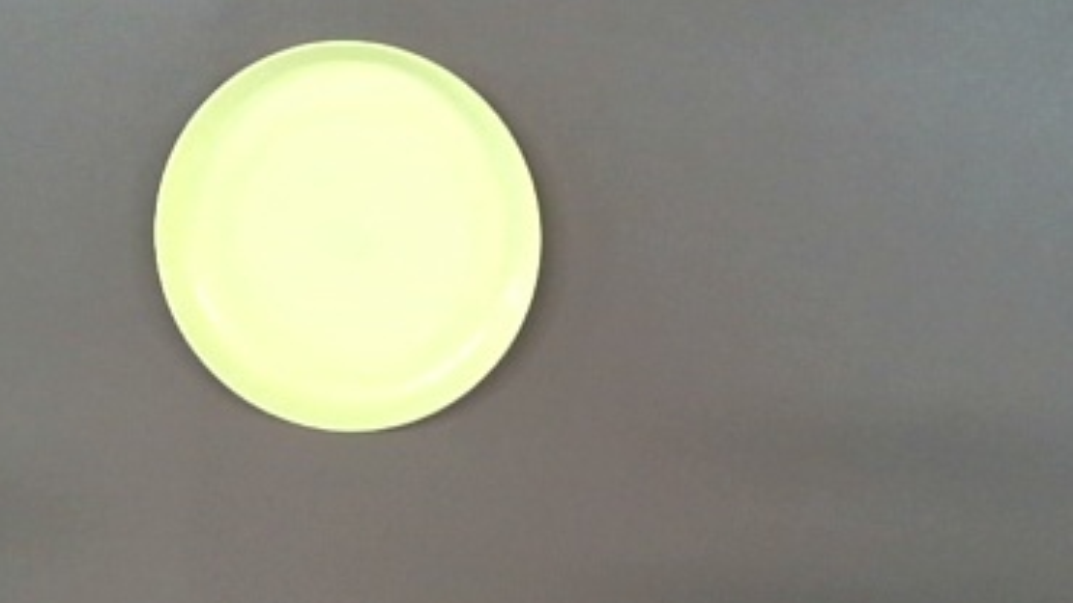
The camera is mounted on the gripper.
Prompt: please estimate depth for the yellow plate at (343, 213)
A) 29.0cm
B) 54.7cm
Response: B

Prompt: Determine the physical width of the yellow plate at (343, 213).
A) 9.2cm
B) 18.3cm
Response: B

